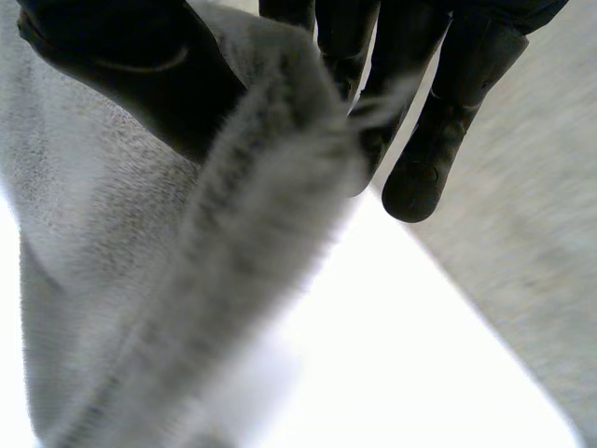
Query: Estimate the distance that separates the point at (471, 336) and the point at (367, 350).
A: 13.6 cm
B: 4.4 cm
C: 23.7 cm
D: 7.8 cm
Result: C
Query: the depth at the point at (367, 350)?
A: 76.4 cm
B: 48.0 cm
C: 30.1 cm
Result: B
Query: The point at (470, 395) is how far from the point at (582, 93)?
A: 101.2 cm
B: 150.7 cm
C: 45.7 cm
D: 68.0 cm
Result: C
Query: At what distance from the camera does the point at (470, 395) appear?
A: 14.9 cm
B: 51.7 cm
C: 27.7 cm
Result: B
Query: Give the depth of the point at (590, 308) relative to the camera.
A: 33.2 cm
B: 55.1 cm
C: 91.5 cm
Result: B
